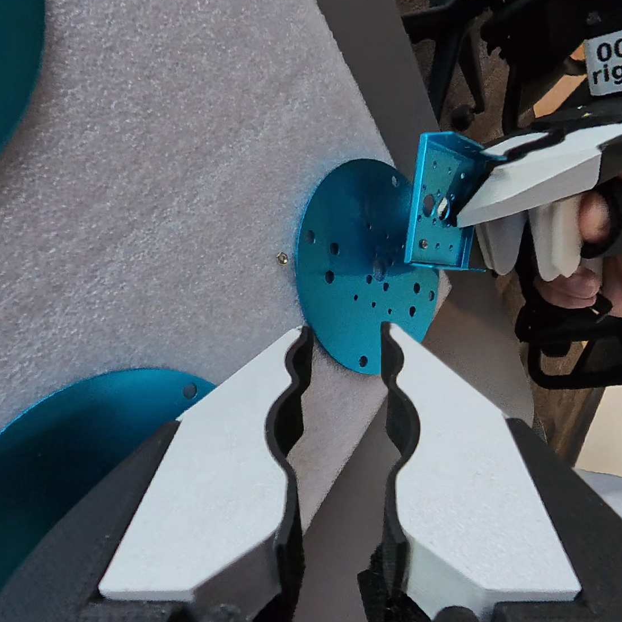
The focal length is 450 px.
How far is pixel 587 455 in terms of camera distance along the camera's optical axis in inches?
92.33

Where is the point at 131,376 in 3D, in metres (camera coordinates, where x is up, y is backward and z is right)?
(-0.018, -0.117, -0.044)

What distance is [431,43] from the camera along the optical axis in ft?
4.52

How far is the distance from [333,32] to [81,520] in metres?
0.17

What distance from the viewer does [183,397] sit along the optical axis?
0.414 ft

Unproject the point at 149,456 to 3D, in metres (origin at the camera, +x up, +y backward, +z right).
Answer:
(-0.029, -0.086, -0.030)

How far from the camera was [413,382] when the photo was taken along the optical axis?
10.3cm

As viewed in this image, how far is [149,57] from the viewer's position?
12.6cm

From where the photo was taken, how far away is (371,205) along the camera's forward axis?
6.87 inches

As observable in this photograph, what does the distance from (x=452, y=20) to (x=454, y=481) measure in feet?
4.12

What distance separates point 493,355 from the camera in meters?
0.25

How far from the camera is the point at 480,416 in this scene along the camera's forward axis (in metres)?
0.09

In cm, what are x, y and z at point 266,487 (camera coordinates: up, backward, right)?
(-3.2, -7.7, -0.7)

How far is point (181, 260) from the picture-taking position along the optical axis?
0.13 meters
